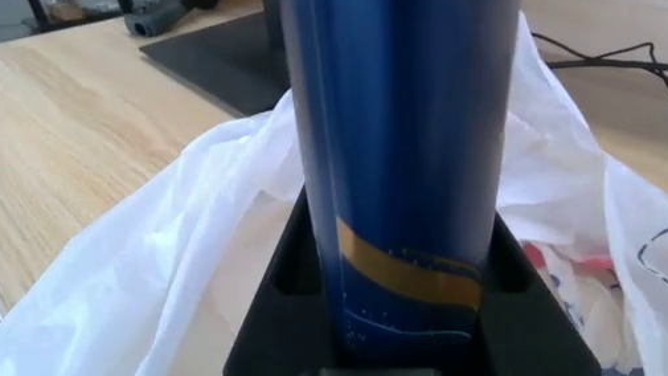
point (x=164, y=106) ↔ point (x=549, y=303) distance (metres) ... 0.37
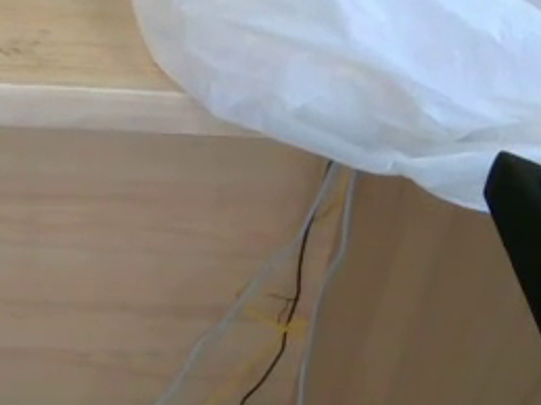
the bag at (x=427, y=1) ↔ point (x=429, y=370) distance (metres) ... 0.48
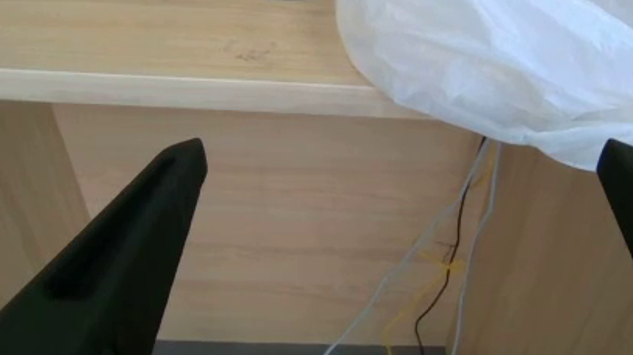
point (x=523, y=299) ↔ point (x=461, y=270) distance (metres) ... 0.26
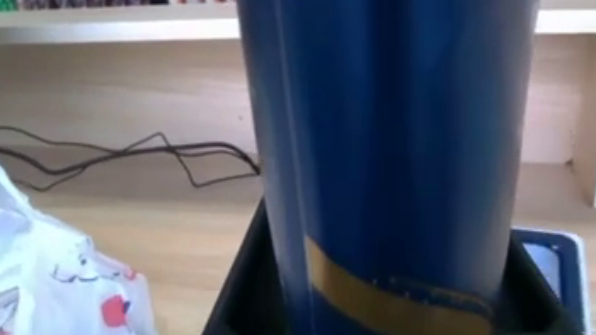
point (x=126, y=60) ↔ the scanner at (x=555, y=261) distance (metres) ... 0.52
